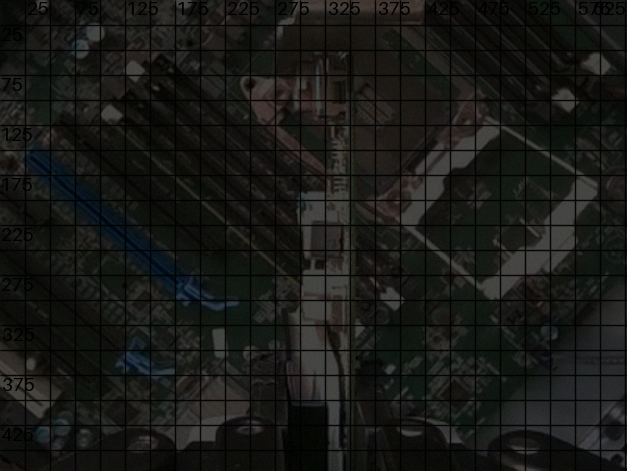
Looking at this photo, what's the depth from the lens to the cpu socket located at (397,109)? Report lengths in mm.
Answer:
Approx. 291 mm
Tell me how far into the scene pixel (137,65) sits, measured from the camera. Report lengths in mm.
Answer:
Approx. 262 mm
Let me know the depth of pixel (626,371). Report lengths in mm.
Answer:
Approx. 342 mm
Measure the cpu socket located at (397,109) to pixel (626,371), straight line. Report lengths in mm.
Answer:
Approx. 182 mm
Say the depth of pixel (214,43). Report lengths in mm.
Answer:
Approx. 275 mm
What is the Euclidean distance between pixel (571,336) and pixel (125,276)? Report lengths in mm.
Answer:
Approx. 215 mm
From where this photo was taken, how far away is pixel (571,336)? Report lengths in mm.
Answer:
Approx. 324 mm
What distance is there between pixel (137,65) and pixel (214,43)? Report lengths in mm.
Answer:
Approx. 35 mm
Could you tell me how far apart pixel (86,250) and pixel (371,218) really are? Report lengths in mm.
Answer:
Approx. 131 mm
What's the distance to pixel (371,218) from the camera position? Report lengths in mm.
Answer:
Approx. 299 mm
